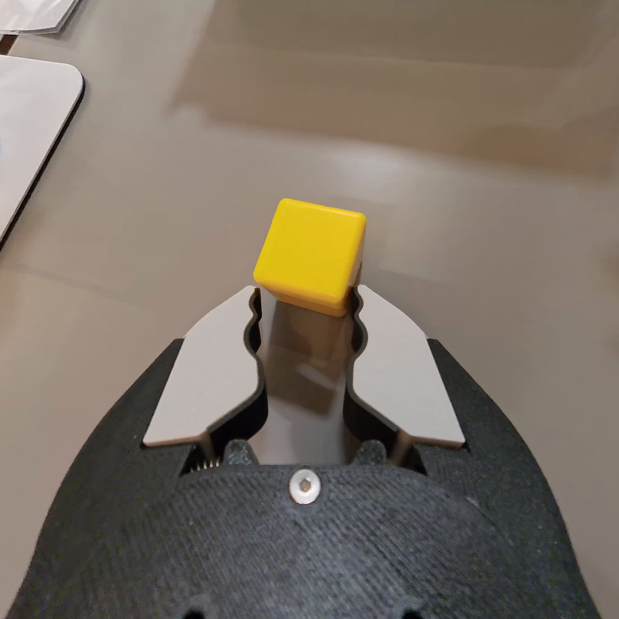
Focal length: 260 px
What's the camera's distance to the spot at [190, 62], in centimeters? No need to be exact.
About 20 centimeters from the camera.
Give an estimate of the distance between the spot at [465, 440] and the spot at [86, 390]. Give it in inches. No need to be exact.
I get 8 inches.
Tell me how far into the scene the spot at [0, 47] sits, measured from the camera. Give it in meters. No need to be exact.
Estimated at 0.25 meters.
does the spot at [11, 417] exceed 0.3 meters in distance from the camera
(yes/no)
no
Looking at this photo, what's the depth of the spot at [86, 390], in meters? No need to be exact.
About 0.16 meters from the camera.
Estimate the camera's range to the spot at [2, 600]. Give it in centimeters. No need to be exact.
14 centimeters or so.
